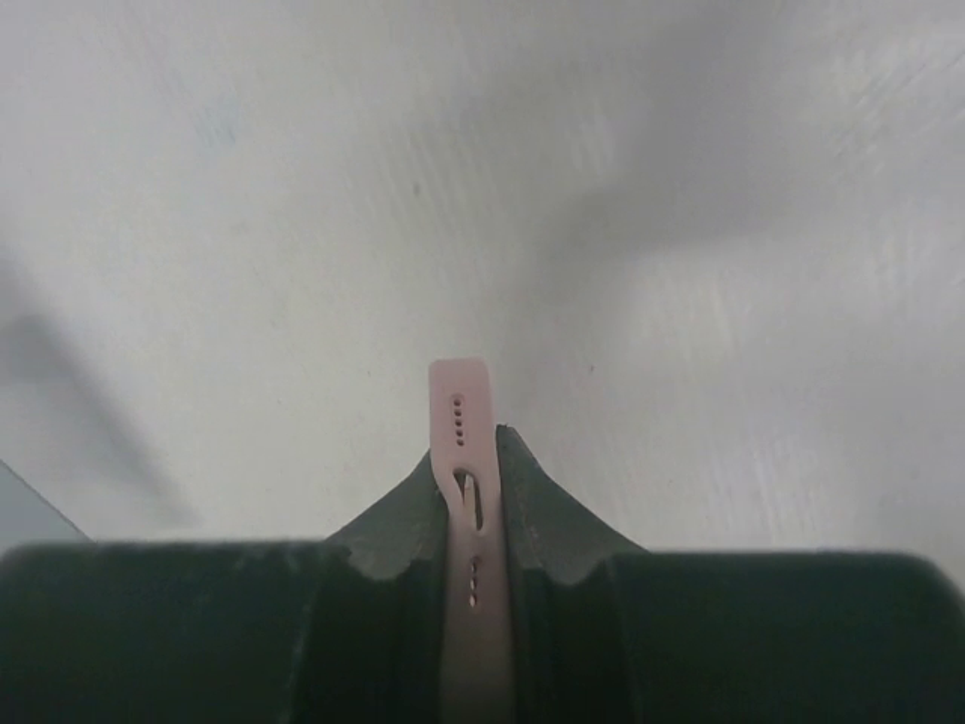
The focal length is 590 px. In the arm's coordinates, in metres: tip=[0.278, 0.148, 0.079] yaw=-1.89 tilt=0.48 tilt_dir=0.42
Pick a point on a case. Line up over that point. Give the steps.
Case: pixel (459, 398)
Spot straight below the gripper: (550, 318)
Error right in the image ≈ 0.004 m
Error up in the image ≈ 0.027 m, ignoring height (the point only appears below the landing spot because of the viewpoint)
Image right, in the arm's axes = (cos(yaw), sin(yaw)) = (cos(-1.89), sin(-1.89)) = (-0.314, -0.949)
Image up, in the arm's axes = (-sin(yaw), cos(yaw)) = (0.949, -0.314)
Move = error right × image right + error up × image up = 0.004 × (-0.314, -0.949) + 0.027 × (0.949, -0.314) = (0.024, -0.012) m
Goal = tip + move = (0.278, 0.148) + (0.024, -0.012) = (0.302, 0.136) m
Length of the move = √(0.024² + (-0.012)²) = 0.027 m
Already lined up (within 0.02 m)? 0.027 ≥ 0.02, so no
